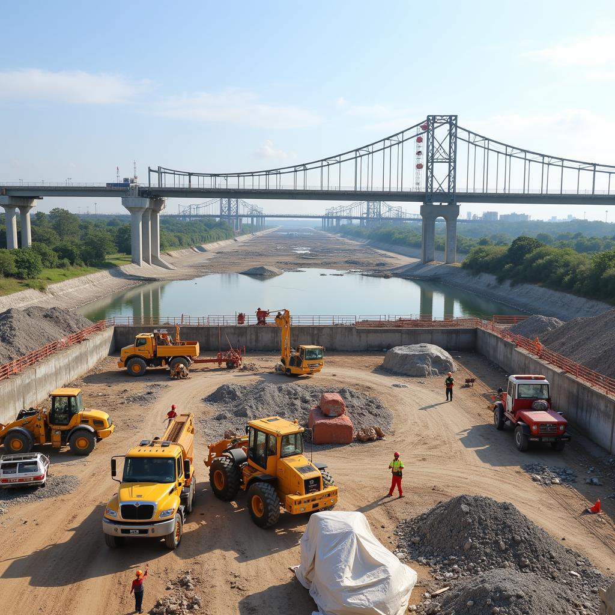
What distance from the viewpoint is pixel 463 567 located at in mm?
10477

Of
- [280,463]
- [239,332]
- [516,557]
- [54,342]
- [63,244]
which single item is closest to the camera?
[516,557]

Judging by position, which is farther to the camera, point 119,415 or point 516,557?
point 119,415

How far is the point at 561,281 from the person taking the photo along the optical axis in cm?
5719

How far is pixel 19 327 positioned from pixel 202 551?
64.0 feet

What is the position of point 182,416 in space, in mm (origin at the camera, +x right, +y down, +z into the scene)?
(-3203, 2802, 15430)

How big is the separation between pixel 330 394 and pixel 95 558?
9.44 meters

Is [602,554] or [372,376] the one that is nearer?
[602,554]

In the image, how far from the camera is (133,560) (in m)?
11.1

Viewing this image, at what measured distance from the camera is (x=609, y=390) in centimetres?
1808

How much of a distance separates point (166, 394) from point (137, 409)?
2096mm

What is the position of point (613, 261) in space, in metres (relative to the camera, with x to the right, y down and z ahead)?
(25.63, -3.85, 50.28)

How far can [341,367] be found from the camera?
94.0 feet

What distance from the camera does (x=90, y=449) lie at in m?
16.8

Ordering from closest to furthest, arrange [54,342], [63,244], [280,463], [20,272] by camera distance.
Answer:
[280,463]
[54,342]
[20,272]
[63,244]

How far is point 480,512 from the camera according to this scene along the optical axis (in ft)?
36.7

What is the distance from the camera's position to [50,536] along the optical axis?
12.0 meters

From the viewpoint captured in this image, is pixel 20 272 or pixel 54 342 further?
pixel 20 272

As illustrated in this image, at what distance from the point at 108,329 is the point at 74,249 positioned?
1726 inches

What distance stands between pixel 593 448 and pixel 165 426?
42.6ft

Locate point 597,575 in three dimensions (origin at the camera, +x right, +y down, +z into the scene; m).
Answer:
(4.96, 4.58, 10.28)

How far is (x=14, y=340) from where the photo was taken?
25766 mm

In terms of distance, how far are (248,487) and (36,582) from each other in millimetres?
4285
